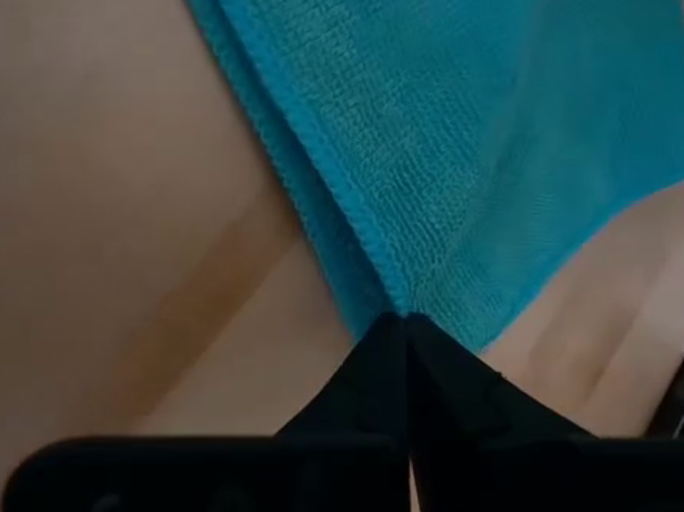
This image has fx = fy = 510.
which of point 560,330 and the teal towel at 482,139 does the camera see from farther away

Point 560,330.

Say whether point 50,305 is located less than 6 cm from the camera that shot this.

Nope.

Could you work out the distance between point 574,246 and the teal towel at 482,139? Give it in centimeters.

5.7 cm.

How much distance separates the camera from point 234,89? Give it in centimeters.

9.3 cm.

